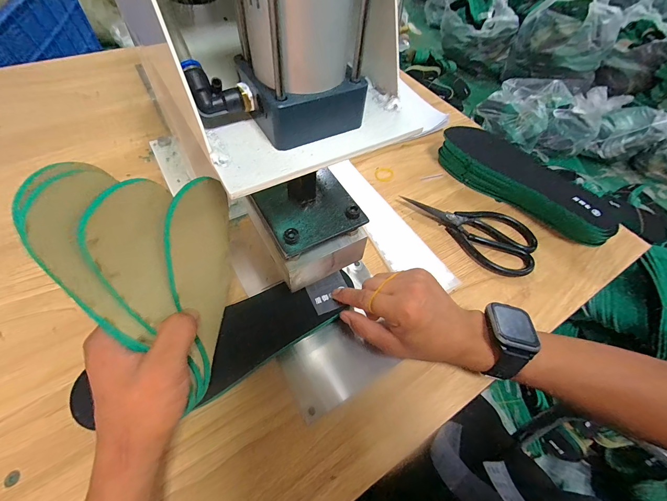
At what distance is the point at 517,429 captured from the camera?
2.729ft

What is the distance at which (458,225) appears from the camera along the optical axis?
0.410 metres

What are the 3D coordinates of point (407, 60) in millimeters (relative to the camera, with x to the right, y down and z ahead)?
(608, -1556, 2426)

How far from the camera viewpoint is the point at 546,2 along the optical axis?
1.936 meters

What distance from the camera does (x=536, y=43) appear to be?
6.661ft

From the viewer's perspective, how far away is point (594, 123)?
1676 millimetres

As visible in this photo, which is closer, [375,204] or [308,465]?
[308,465]

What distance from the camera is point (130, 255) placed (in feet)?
0.577

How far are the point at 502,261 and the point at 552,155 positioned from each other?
1794 mm

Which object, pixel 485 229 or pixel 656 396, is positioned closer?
pixel 656 396

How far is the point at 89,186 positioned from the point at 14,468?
10.40 inches

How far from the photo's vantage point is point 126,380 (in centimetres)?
17.6

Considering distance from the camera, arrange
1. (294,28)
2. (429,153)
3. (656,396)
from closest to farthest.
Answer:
1. (294,28)
2. (656,396)
3. (429,153)

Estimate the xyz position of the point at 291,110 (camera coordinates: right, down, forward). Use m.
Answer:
(-0.022, -0.075, 0.158)

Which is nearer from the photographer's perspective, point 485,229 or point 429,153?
point 485,229

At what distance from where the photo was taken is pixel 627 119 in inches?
66.58

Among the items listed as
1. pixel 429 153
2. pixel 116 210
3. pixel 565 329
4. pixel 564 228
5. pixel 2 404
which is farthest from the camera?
pixel 565 329

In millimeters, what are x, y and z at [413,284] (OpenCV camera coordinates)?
(71, 30, 263)

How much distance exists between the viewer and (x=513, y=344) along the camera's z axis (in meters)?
0.251

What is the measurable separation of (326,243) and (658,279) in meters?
0.760

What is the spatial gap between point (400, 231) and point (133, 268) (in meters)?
0.315

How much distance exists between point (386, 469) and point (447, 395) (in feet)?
0.288

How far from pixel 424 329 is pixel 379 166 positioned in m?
0.308
